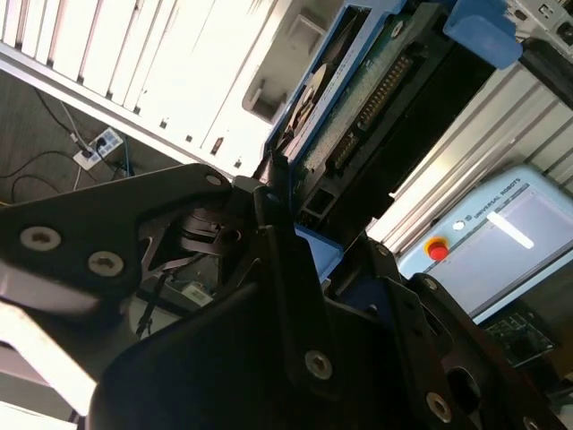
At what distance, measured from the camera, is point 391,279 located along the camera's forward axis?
114 mm

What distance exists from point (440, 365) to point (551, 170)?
0.586 metres

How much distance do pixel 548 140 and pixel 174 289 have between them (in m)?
1.692

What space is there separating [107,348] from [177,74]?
1.543 feet

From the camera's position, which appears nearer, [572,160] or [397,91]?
[397,91]

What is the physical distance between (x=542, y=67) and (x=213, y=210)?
349 mm

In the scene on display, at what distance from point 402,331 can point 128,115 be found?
514 millimetres

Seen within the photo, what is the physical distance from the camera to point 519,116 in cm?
48.5

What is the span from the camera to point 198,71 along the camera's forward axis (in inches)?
18.39

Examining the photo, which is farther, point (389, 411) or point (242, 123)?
point (242, 123)

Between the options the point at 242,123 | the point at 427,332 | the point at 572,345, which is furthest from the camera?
the point at 572,345

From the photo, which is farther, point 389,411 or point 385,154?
point 385,154

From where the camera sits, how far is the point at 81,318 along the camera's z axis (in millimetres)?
64

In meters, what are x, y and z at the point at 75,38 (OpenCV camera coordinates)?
(-0.267, -0.224, 0.448)

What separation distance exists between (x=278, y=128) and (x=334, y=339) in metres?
0.150

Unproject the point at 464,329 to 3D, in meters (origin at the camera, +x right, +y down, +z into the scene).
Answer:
(0.053, 0.034, 0.104)

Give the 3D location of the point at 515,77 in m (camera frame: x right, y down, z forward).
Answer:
(0.299, -0.176, 0.456)

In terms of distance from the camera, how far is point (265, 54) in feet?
1.472

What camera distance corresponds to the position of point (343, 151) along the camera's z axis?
0.120m

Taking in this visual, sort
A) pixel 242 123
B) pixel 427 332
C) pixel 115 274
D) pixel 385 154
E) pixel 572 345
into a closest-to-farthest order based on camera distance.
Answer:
pixel 115 274
pixel 427 332
pixel 385 154
pixel 242 123
pixel 572 345

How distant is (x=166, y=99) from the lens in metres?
0.490

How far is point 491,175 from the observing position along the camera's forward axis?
0.531 metres

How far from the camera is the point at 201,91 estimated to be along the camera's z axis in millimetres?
482
